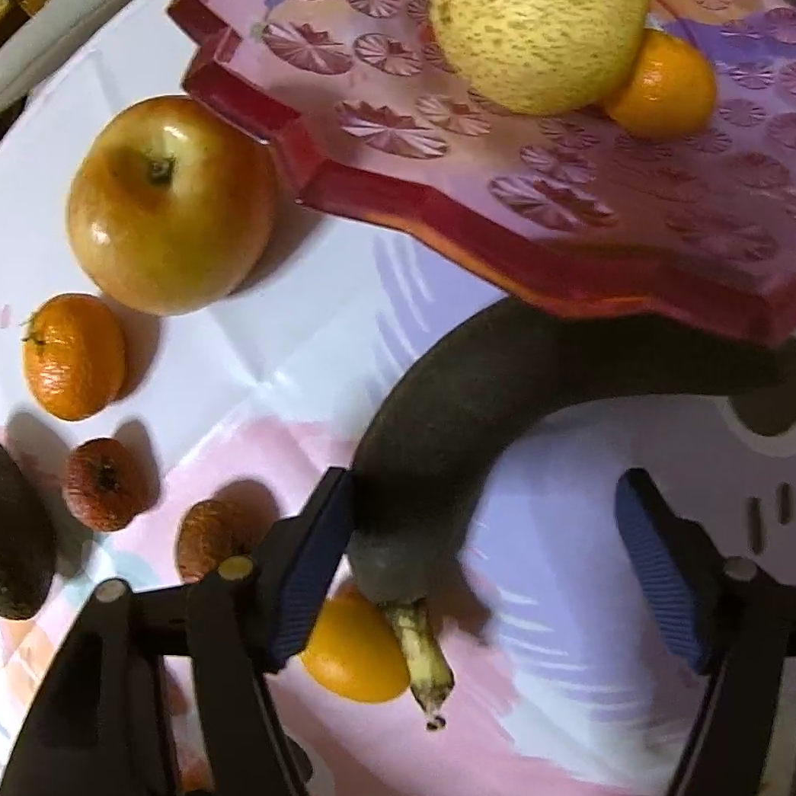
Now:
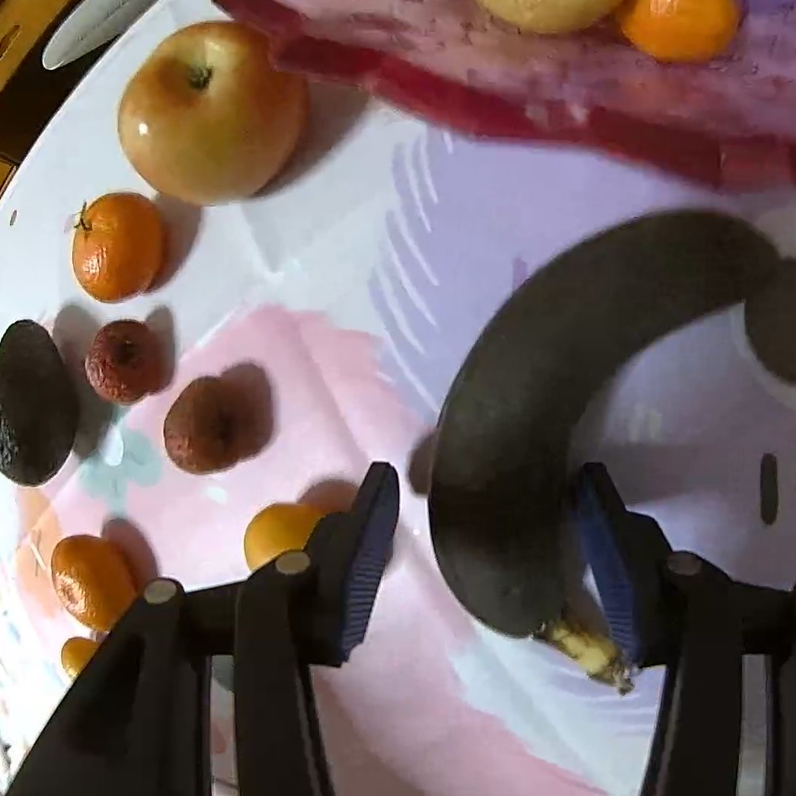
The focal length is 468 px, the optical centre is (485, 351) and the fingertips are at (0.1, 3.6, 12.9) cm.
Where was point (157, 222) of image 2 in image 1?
[114, 327]
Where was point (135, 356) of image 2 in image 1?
[118, 482]
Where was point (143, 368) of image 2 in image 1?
[129, 493]
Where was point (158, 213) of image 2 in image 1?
[113, 316]
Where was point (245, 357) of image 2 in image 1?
[243, 473]
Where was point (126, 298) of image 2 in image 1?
[92, 415]
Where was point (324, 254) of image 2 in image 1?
[314, 361]
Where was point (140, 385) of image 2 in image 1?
[129, 512]
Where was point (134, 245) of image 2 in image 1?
[95, 359]
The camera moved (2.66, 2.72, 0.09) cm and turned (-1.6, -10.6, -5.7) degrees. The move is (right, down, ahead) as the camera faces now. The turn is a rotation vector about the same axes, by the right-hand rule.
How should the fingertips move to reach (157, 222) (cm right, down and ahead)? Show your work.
In image 1: (114, 327)
Lens distortion: noticeable, but triangulation still works here
Corrected for the turn = (114, 327) rotated by (1.6, 10.6, 5.7) degrees = (242, 289)
Disparity in x = 242 - 157 = 85 px
Pixels from centre = 242 - 485 = -243 px
Depth = (focal length * move right - pixels from centre * move ahead) / disparity = (468 * 2.66 - (-243) * 0.09) / 85 = (1244.88 - (-21.87)) / 85 = 1266.75 / 85 = 14.9 cm
Right of the camera ~ -13.2 cm
Down from the camera ~ -5.2 cm
Offset = (right, down, depth) - fingertips = (-13.2, -5.2, 14.9) - (0.1, 3.6, 12.9) = (-13.3, -8.8, 2.0) cm
Between the fingers? no
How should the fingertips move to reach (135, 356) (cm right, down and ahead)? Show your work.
In image 1: (118, 482)
Lens distortion: too large to triangulate
Depth ~ 13.9 cm
Right of the camera ~ -13.1 cm
Down from the camera ~ 0.2 cm
Offset = (right, down, depth) - fingertips = (-13.1, 0.2, 13.9) - (0.1, 3.6, 12.9) = (-13.2, -3.4, 1.0) cm
Between the fingers? no
